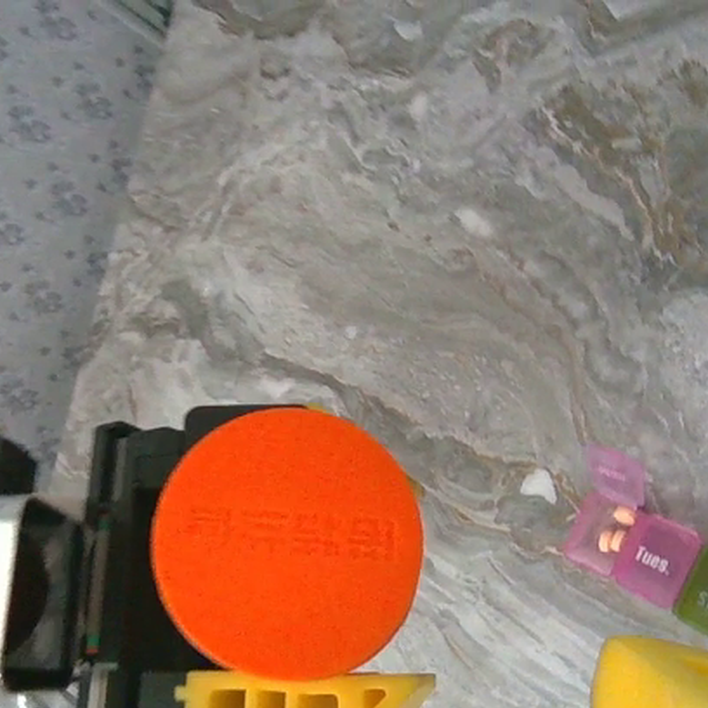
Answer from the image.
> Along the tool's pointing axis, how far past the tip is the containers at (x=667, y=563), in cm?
19.2
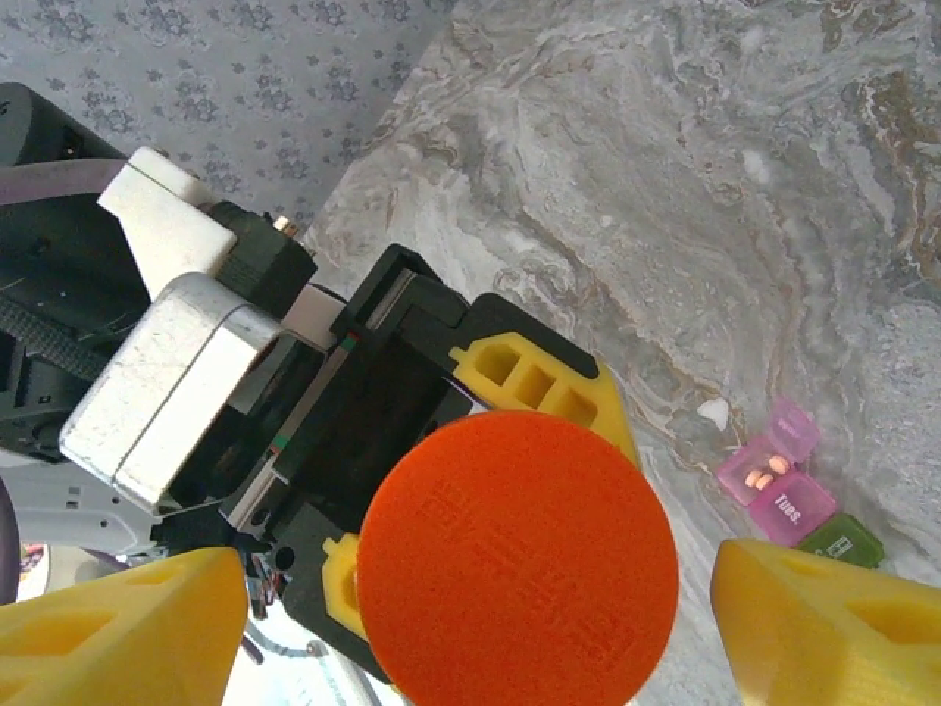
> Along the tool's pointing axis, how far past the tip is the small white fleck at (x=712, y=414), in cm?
25.6
